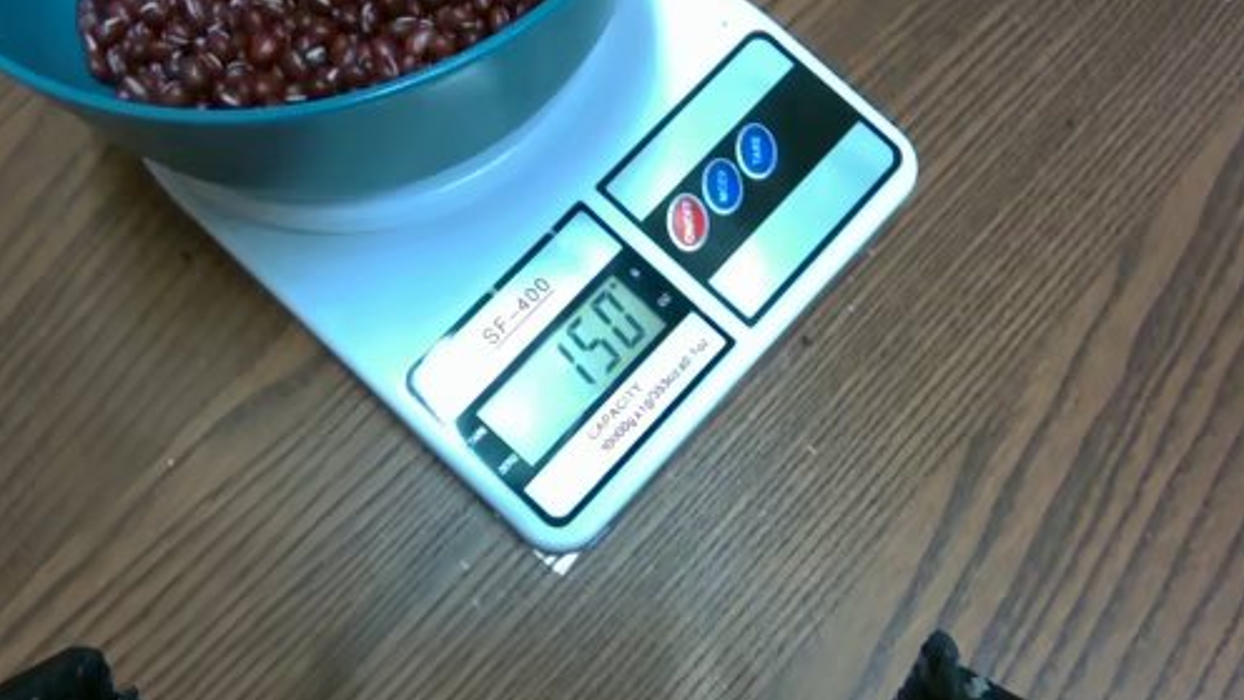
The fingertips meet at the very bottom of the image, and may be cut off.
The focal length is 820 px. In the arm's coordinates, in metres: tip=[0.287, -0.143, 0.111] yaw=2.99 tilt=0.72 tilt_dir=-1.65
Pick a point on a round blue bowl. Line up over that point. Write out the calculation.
Round blue bowl: at (352, 144)
Where the gripper would land: (544, 662)
Offset right in the picture ~ -0.034 m
Offset up in the picture ~ 0.095 m
Picture right, in the arm's axes = (cos(yaw), sin(yaw)) = (cos(2.99), sin(2.99)) = (-0.989, 0.151)
Picture up, in the arm's axes = (-sin(yaw), cos(yaw)) = (-0.151, -0.989)
Move = offset right * picture right + offset up * picture up = -0.034 * (-0.989, 0.151) + 0.095 * (-0.151, -0.989) = (0.019, -0.099) m
Goal = tip + move = (0.287, -0.143) + (0.019, -0.099) = (0.306, -0.242) m
Length of the move = sqrt(0.019**2 + (-0.099)**2) = 0.101 m
Lined up before moving (within 0.02 m)? 0.101 >= 0.02, so no
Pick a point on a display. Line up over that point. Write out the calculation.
Display: at (598, 339)
Where the gripper would land: (544, 662)
Offset right in the picture ~ 0.014 m
Offset up in the picture ~ 0.080 m
Picture right, in the arm's axes = (cos(yaw), sin(yaw)) = (cos(2.99), sin(2.99)) = (-0.989, 0.151)
Picture up, in the arm's axes = (-sin(yaw), cos(yaw)) = (-0.151, -0.989)
Move = offset right * picture right + offset up * picture up = 0.014 * (-0.989, 0.151) + 0.080 * (-0.151, -0.989) = (-0.026, -0.077) m
Goal = tip + move = (0.287, -0.143) + (-0.026, -0.077) = (0.261, -0.220) m
Length of the move = sqrt((-0.026)**2 + (-0.077)**2) = 0.081 m
Lined up before moving (within 0.02 m)? 0.081 >= 0.02, so no
